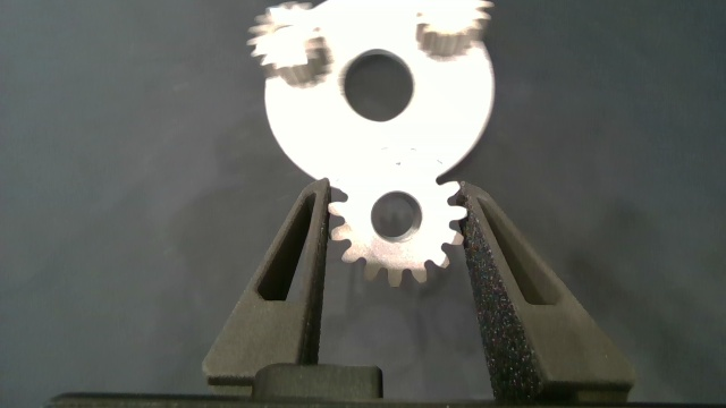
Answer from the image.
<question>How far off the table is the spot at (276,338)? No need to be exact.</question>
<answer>16 centimeters</answer>
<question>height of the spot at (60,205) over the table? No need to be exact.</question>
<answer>0 centimeters</answer>
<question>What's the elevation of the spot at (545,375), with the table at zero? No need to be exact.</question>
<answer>16 centimeters</answer>
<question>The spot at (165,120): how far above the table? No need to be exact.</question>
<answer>0 centimeters</answer>
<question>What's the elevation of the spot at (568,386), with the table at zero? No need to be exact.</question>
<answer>16 centimeters</answer>
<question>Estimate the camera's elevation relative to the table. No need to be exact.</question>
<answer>23 centimeters</answer>
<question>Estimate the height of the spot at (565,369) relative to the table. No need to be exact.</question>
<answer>16 centimeters</answer>
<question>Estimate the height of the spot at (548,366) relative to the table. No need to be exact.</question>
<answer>16 centimeters</answer>
